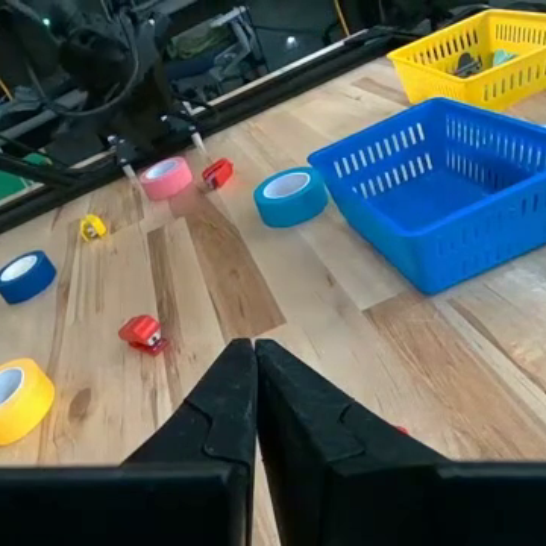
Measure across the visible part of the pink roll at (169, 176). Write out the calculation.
Actual size: about 6.1 cm
Opposite edges: (144, 189), (189, 167)
Size in the image = sqrt((189 - 144)^2 + (189 - 167)^2) = 50 px
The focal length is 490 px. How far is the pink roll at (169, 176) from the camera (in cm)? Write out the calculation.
Depth = focal length * actual size / size in the image = 490 * 6.1 / 50 = 59.8 cm
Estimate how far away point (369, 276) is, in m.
0.331
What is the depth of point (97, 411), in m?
0.329
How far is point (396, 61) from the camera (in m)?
0.495
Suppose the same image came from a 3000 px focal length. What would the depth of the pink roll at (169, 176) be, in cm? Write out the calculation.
Depth = focal length * actual size / size in the image = 3000 * 6.1 / 50 = 366.0 cm
